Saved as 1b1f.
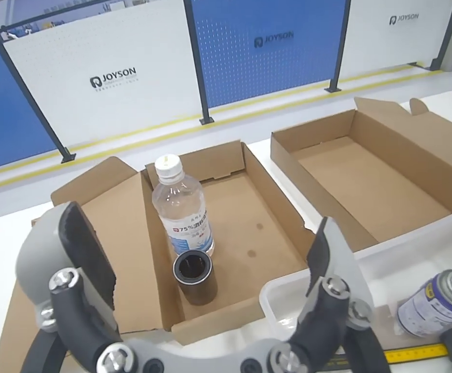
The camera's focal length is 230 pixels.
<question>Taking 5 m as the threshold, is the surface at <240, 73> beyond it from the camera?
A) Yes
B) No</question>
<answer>B)</answer>
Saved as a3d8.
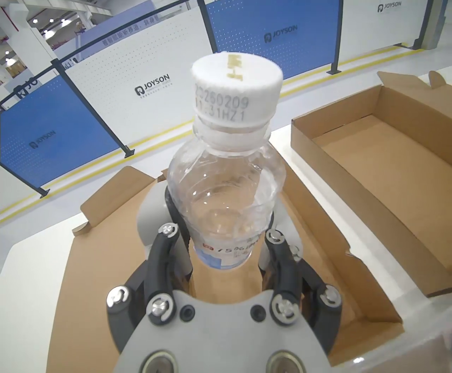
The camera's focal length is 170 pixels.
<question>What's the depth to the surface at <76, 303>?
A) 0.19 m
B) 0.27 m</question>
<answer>B)</answer>
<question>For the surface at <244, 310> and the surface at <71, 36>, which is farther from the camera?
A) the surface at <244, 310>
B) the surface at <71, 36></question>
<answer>B)</answer>
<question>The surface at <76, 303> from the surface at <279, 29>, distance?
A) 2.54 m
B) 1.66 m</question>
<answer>A)</answer>
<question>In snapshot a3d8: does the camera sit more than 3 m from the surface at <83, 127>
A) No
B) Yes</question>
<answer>A)</answer>
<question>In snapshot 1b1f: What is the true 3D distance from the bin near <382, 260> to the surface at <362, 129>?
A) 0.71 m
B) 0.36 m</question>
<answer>B)</answer>
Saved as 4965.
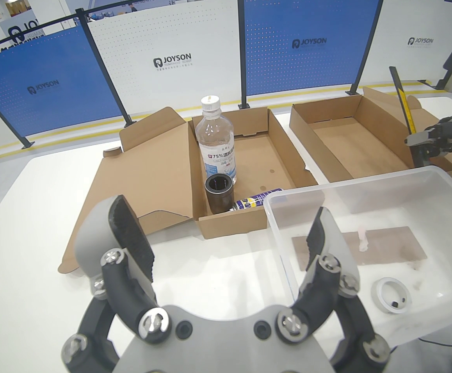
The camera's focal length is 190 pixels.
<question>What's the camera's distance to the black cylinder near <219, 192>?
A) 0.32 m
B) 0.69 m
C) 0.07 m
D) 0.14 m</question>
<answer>A)</answer>
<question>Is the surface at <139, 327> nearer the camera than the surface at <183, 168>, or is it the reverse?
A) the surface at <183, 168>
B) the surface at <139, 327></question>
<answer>B)</answer>
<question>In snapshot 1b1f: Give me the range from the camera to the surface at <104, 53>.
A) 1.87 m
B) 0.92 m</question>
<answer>A)</answer>
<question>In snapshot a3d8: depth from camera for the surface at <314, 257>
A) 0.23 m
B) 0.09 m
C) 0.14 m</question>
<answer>A)</answer>
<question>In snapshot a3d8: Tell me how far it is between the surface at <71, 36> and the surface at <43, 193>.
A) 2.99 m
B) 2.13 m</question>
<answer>B)</answer>
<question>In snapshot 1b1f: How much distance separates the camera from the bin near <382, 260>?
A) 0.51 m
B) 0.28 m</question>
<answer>B)</answer>
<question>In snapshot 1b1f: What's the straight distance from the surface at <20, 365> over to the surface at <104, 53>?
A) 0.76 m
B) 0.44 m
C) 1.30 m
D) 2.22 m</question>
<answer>D)</answer>
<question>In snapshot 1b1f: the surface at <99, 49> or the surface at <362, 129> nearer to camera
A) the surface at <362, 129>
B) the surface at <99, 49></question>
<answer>A)</answer>
